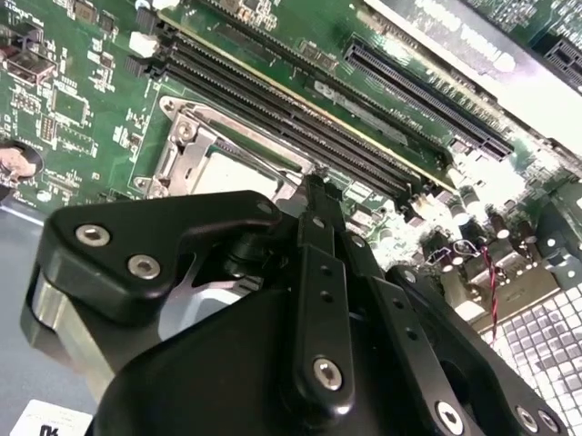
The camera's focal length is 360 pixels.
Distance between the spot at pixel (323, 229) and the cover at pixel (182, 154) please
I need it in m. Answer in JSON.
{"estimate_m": 0.102}

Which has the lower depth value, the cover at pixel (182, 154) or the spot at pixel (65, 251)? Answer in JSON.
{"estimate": "spot at pixel (65, 251)"}

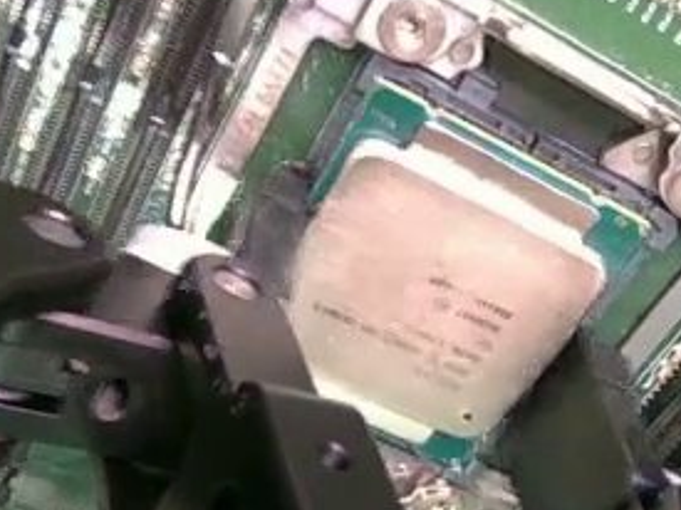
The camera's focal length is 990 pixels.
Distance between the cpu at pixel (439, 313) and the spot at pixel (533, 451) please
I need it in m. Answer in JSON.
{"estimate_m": 0.026}

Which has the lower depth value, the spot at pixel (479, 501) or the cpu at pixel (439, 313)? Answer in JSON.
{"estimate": "cpu at pixel (439, 313)"}

